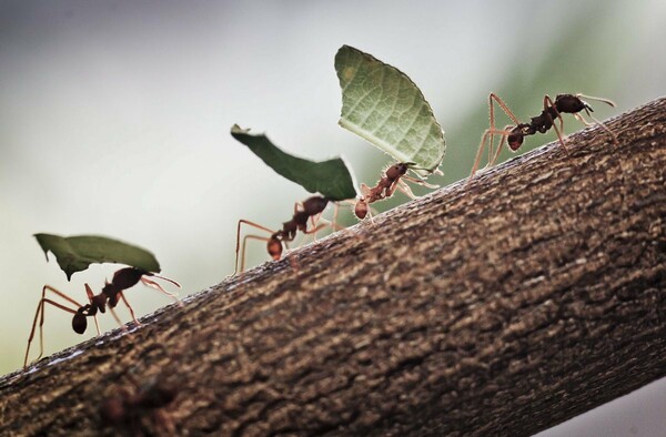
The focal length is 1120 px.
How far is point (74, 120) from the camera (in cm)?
14.2
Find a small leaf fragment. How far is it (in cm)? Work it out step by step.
Pixel: (389, 110)
Opposite edges: (336, 53), (439, 165)
Size in the image = sqrt((439 - 336)^2 + (165 - 53)^2) = 152 px
Actual size: about 1.2 cm
Depth = focal length * actual size / size in the image = 1120 * 1.2 / 152 = 8.8 cm
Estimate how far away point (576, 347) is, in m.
0.078
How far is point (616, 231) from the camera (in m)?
0.079
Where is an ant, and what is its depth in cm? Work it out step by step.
Pixel: (96, 302)
Opposite edges: (30, 331), (172, 280)
Size in the image = sqrt((172 - 30)^2 + (331 - 280)^2) = 151 px
Actual size: about 1.3 cm
Depth = focal length * actual size / size in the image = 1120 * 1.3 / 151 = 9.6 cm
